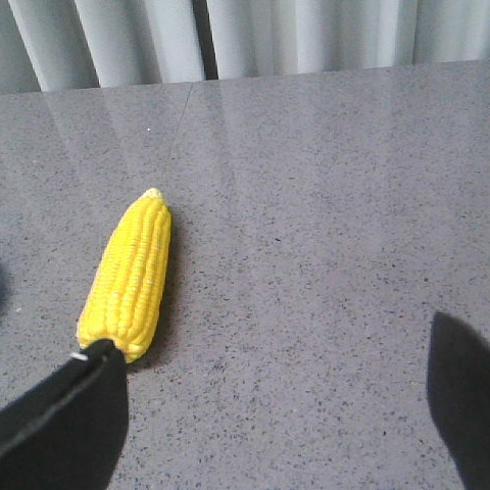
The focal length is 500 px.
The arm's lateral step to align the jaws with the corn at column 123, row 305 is four inches left.
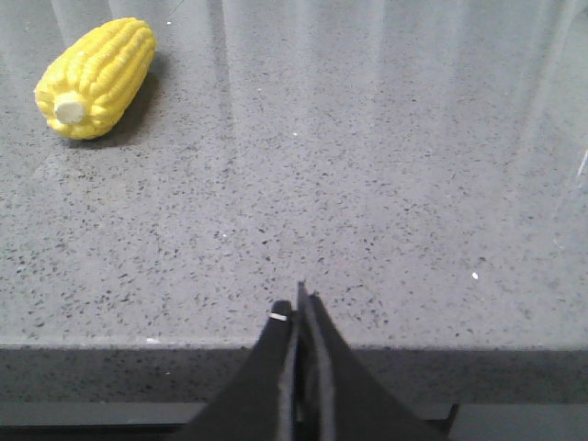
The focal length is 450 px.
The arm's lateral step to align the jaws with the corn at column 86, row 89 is five inches left.
